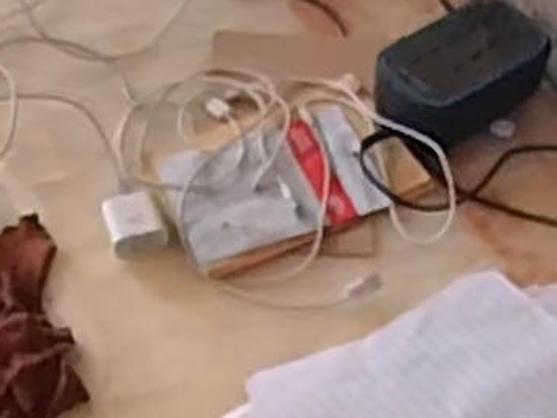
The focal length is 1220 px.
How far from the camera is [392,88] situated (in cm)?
102.2

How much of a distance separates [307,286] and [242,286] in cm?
5.1

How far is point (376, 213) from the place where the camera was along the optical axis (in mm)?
989

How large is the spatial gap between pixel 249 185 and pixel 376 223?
11.0 cm

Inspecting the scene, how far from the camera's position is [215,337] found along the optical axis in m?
0.928

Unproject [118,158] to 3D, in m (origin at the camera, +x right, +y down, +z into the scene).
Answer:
(-0.131, -0.042, 1.035)

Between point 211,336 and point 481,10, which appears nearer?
point 211,336

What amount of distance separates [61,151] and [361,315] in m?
0.296

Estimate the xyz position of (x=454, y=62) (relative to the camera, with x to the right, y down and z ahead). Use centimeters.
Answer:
(14.8, -12.3, 102.2)

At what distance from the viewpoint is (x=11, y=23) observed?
1.134 metres

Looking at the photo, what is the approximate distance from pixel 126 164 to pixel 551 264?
1.176 feet

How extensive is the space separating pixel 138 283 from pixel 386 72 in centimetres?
26.8

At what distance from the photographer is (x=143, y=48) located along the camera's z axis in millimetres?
1114

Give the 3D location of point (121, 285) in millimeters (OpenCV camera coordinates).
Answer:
(-119, 58, 960)

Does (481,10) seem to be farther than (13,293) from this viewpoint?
Yes

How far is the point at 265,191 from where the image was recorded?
3.303ft

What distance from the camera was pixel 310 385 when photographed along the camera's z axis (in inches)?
33.48

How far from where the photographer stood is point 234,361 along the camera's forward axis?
2.997 ft

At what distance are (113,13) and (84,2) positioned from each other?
0.106ft

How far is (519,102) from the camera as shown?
3.462 feet
